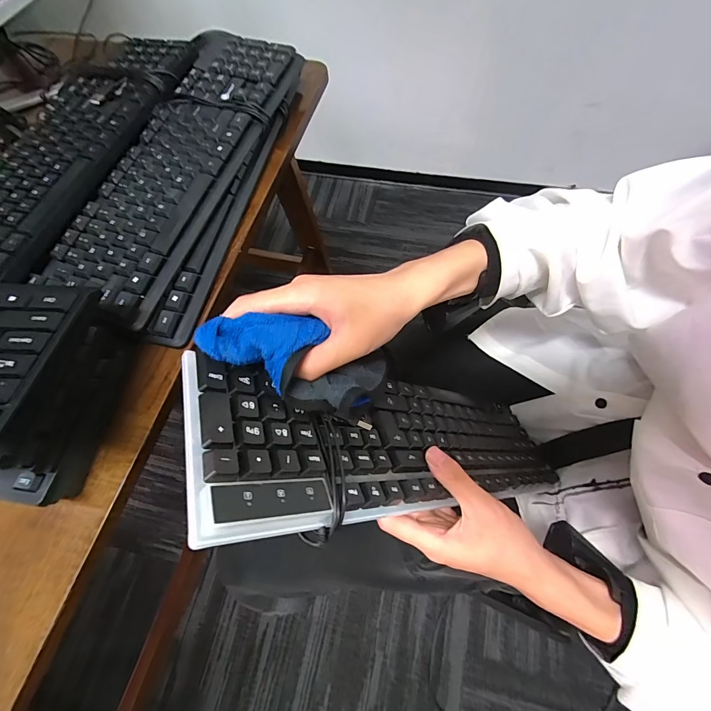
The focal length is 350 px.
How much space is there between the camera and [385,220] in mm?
1369

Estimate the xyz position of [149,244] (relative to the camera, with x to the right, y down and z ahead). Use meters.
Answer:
(-0.207, -0.112, 0.357)

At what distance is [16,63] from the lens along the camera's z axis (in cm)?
53.6

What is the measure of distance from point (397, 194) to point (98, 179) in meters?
1.203

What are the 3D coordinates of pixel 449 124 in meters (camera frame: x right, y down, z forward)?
(0.286, -0.705, 1.079)

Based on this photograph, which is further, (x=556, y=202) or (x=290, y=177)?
(x=290, y=177)

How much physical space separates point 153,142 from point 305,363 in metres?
0.358

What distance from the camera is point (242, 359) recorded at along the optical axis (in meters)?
0.228

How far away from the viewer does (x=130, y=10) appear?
1249mm

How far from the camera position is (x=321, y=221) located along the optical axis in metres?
1.367

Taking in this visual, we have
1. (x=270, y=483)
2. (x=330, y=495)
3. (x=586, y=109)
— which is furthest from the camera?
(x=586, y=109)

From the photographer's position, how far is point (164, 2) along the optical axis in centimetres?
120.9

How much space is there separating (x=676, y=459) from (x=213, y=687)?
1077mm

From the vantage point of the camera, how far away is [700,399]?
30.1cm

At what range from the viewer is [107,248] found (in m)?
0.355

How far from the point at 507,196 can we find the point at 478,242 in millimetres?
1318

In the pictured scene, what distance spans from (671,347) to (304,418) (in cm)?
31.8

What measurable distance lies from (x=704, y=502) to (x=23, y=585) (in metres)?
0.538

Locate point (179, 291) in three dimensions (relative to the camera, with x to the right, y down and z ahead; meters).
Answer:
(-0.178, -0.065, 0.359)

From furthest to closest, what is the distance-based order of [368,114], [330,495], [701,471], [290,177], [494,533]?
1. [368,114]
2. [290,177]
3. [701,471]
4. [494,533]
5. [330,495]

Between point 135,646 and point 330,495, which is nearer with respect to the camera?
point 330,495

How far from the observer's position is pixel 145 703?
821 mm

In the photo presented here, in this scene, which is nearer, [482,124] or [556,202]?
[556,202]
